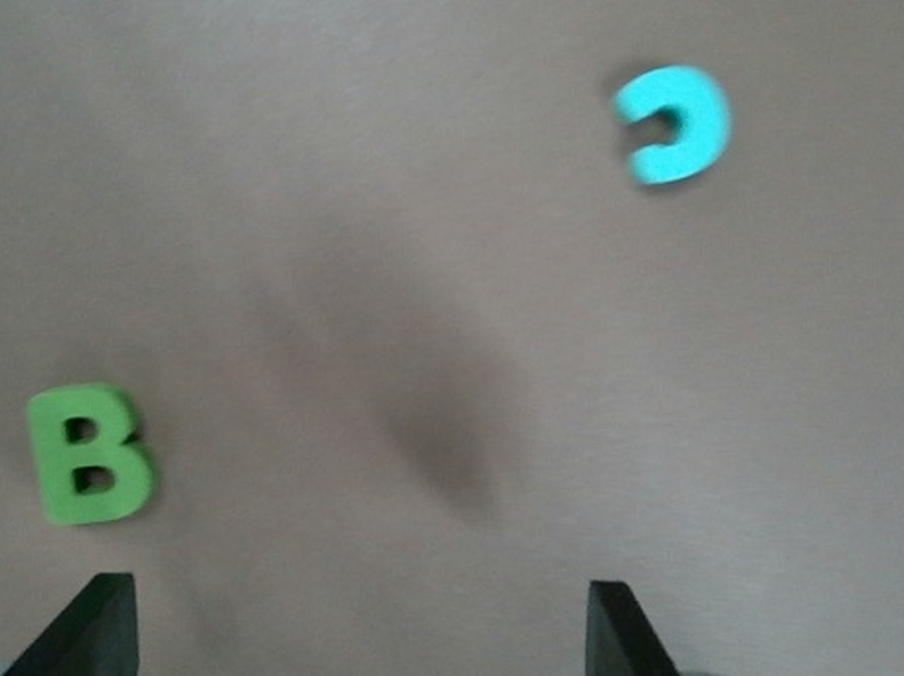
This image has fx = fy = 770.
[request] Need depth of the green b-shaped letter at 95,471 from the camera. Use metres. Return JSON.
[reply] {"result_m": 0.18}
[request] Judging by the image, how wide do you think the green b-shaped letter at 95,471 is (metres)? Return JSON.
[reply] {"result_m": 0.02}
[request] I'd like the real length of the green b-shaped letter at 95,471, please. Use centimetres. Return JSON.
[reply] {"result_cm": 3}
